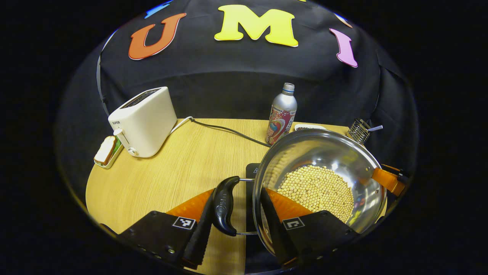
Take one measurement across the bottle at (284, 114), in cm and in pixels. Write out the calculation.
Actual span ≈ 5.9 cm
Edges: (270, 111), (294, 117)
Span in pixels = √((294 - 270)² + (117 - 111)²) = 25 px
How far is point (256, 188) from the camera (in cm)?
12.5
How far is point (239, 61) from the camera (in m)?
0.38
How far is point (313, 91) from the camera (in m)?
0.47
